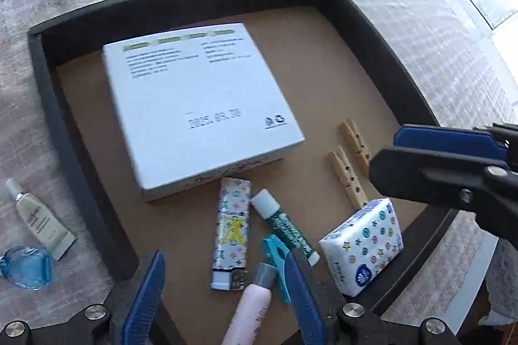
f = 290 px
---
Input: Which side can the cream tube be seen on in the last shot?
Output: left
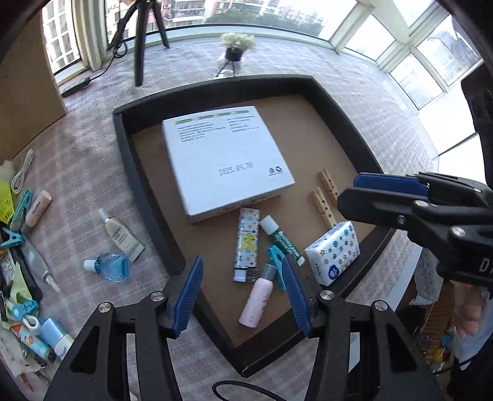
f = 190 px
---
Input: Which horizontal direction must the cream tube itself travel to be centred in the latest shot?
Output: right
